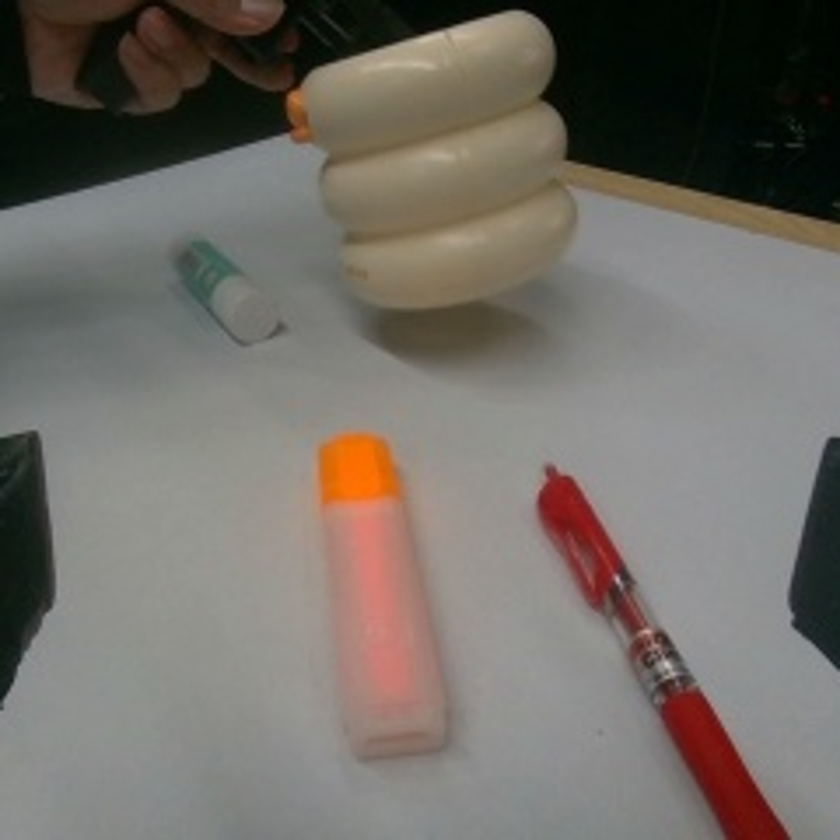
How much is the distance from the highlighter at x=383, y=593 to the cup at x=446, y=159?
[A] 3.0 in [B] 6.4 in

B

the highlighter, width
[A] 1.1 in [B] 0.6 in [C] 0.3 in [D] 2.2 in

A

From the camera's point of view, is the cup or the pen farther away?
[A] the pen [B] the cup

B

